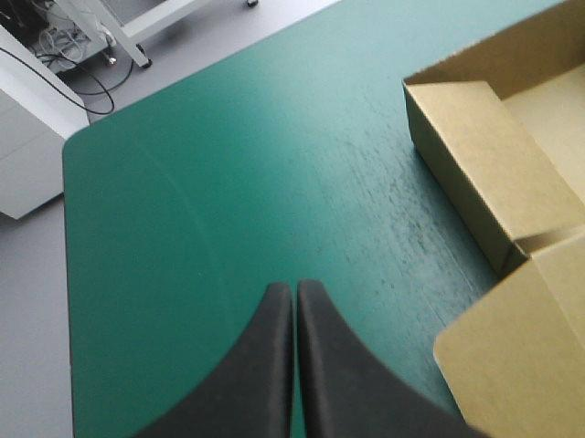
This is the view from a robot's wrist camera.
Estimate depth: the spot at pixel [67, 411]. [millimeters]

1381 mm.

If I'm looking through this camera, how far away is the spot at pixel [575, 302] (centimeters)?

31.3 cm.

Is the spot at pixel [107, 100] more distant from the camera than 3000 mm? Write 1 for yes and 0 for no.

0

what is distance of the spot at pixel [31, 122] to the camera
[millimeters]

1535 mm.

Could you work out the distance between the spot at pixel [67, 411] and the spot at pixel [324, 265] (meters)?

1.275 m.

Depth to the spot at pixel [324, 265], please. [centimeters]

49.1 cm.

